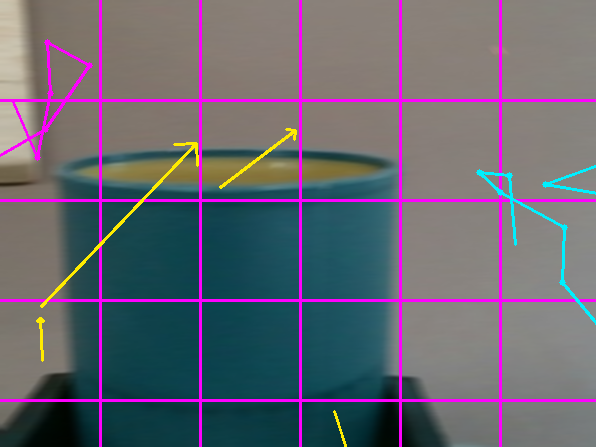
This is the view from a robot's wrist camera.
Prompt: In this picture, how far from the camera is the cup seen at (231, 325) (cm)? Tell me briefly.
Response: Close to 11.5 centimetres.

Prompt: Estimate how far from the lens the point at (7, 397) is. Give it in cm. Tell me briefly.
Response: I'd estimate 24.8 centimetres.

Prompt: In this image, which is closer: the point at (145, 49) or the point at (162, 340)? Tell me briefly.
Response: The point at (162, 340) sits closer.

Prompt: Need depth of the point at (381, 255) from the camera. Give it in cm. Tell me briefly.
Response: The point at (381, 255) sits about 13.3 centimetres away.

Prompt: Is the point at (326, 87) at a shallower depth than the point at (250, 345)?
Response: No

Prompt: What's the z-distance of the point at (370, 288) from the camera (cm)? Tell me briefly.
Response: 13.1 centimetres, roughly.

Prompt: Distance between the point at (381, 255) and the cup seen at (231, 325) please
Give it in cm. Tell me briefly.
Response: approx 3.7 centimetres

